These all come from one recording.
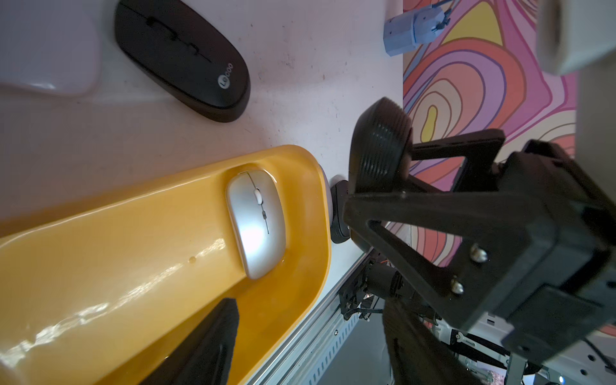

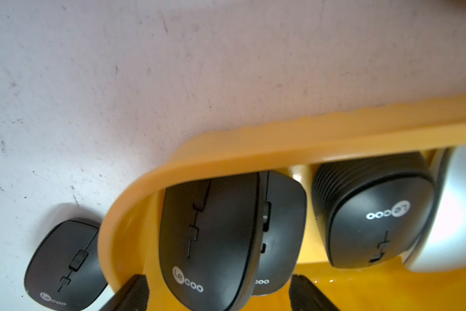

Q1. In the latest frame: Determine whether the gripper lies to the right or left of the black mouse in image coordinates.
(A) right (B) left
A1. (A)

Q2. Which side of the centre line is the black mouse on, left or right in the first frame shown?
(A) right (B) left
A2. (B)

